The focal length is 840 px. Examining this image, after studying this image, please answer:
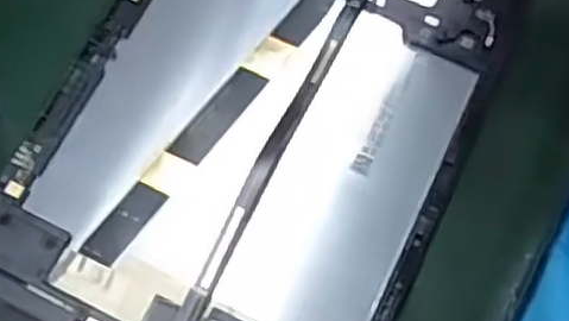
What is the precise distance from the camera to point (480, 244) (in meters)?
0.354

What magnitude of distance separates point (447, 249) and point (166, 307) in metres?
0.123

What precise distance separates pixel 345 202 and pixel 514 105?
0.323 ft

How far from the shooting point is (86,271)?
0.979 ft

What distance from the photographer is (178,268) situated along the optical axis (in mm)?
299

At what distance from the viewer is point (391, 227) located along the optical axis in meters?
0.313

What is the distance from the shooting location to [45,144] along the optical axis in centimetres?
31.6

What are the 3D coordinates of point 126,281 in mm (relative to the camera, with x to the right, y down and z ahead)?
(-57, 43, 297)

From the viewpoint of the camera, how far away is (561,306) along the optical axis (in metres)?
0.467

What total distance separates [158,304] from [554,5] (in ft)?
0.685

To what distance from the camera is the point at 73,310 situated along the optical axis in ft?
0.960

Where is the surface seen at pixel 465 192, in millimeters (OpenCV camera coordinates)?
(75, 13, 357)

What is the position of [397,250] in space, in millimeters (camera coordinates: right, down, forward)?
(41, 33, 310)

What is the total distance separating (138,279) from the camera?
297 mm

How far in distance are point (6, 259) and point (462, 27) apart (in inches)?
7.84

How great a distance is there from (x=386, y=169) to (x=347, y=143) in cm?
1.8

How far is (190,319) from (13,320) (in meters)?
0.063

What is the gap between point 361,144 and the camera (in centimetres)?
32.6
